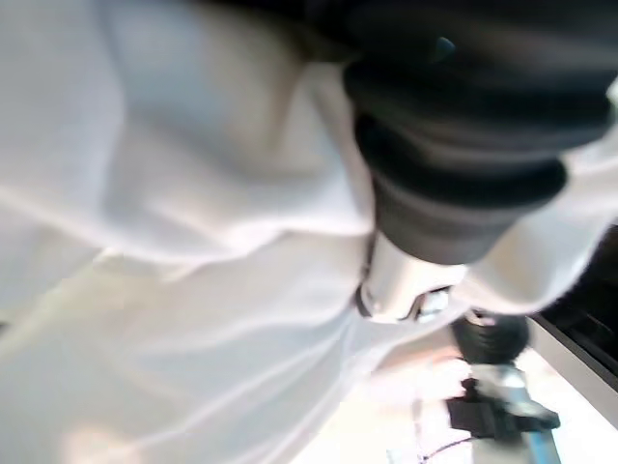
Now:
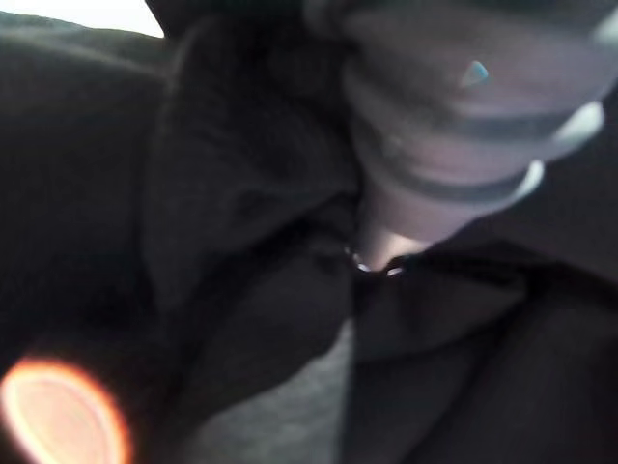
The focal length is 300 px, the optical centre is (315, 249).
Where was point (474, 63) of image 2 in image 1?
moved
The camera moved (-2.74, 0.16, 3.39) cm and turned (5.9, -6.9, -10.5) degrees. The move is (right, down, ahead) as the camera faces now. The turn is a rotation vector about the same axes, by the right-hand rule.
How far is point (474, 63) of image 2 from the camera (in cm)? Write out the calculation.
Match in image 1: it moved, so can't triangulate
Depth by eye: about 6.5 cm
